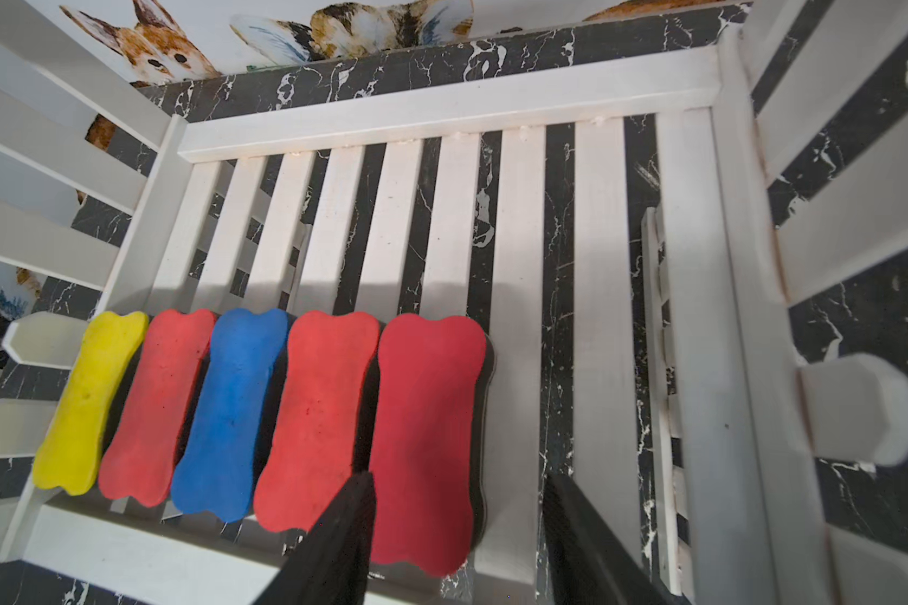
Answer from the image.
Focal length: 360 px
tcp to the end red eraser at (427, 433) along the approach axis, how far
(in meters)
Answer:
Approximately 0.021 meters
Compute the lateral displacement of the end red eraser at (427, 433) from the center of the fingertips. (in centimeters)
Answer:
1.1 centimeters left
